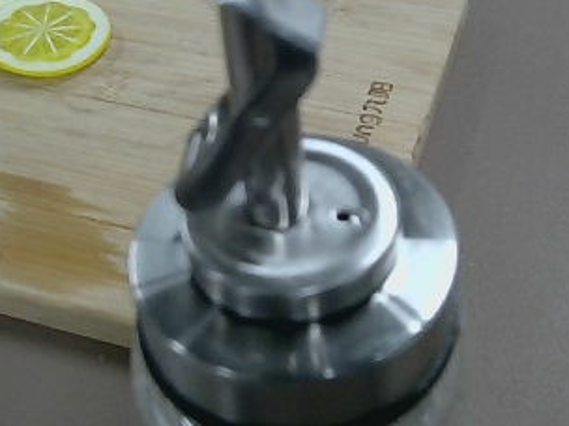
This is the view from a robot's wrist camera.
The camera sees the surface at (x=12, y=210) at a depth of 34.7 centimetres.
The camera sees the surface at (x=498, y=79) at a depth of 41.5 centimetres.
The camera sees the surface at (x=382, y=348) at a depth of 12.1 centimetres.
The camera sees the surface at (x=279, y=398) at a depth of 12.0 centimetres.
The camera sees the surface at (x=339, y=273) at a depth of 12.0 centimetres.
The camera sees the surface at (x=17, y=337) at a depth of 32.5 centimetres.
